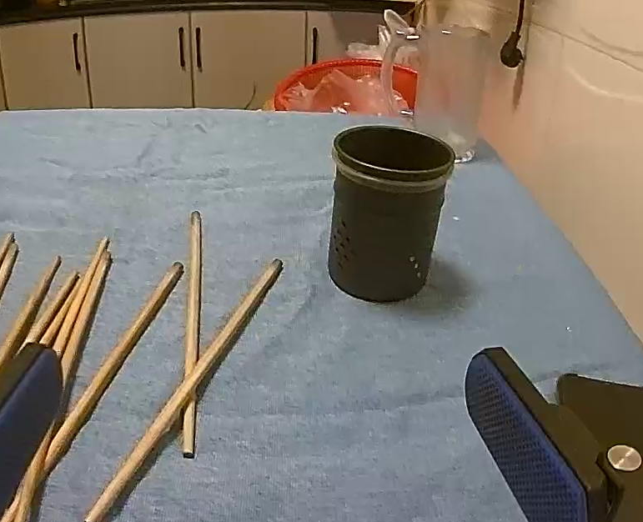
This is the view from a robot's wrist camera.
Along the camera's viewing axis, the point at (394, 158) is 36.6 cm out.
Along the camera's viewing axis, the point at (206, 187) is 47.6 cm out.
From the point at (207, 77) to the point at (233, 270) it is 134.0 cm.
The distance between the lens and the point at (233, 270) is 37.2 cm.
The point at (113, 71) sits 150.5 cm from the camera.
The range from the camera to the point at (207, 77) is 153.7 cm.
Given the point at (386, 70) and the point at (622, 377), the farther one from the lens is the point at (386, 70).
